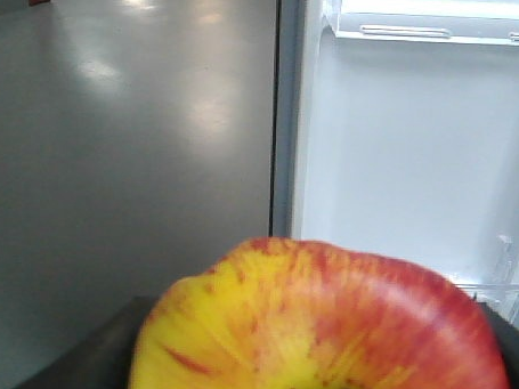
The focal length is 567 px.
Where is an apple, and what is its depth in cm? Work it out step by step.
Location: (325, 367)
Endpoints: (132, 364), (502, 364)
Span in pixels = 502 − 132 = 370 px
Real span ≈ 5.7 cm
Depth = focal length × real span / span in pixels = 567 × 5.7 / 370 = 8.7 cm
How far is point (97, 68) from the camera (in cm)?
296.8
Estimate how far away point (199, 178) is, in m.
2.194
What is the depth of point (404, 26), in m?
0.506
